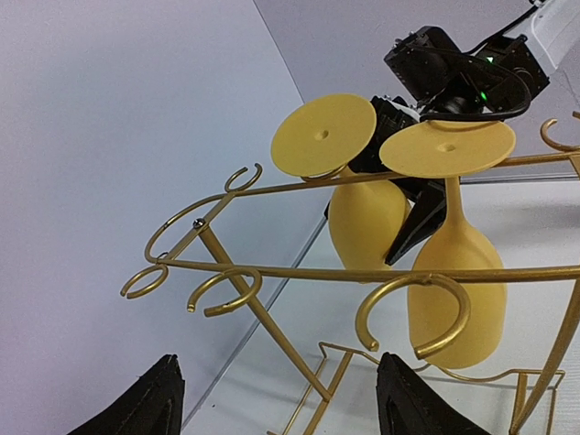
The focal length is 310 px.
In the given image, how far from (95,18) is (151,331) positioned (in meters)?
0.499

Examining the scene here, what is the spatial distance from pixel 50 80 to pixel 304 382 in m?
0.574

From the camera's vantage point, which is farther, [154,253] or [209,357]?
[209,357]

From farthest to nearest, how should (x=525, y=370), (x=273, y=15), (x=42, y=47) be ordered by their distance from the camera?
1. (x=273, y=15)
2. (x=42, y=47)
3. (x=525, y=370)

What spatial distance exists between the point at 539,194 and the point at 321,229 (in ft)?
1.653

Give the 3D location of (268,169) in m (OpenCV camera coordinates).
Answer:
(-0.046, -0.100, 0.648)

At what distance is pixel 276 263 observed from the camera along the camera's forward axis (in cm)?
66.0

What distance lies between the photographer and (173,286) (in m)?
0.470

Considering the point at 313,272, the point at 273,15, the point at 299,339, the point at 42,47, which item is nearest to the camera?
the point at 313,272

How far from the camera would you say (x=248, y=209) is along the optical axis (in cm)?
60.6

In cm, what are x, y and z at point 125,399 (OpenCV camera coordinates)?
(-4.2, 4.7, 6.3)

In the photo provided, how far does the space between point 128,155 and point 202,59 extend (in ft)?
0.777

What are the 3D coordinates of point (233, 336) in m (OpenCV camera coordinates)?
(-0.107, 0.227, 0.559)

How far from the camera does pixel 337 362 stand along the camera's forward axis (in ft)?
1.446

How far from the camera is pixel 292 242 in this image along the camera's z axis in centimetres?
70.7

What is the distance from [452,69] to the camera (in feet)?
0.867

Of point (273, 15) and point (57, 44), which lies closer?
point (57, 44)

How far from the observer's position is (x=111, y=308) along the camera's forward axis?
15.15 inches

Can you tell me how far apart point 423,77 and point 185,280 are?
0.448m

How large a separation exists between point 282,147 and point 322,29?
541 mm

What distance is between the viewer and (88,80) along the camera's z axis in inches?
13.89

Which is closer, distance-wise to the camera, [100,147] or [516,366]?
[516,366]

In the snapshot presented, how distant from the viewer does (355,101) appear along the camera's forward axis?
0.652 feet
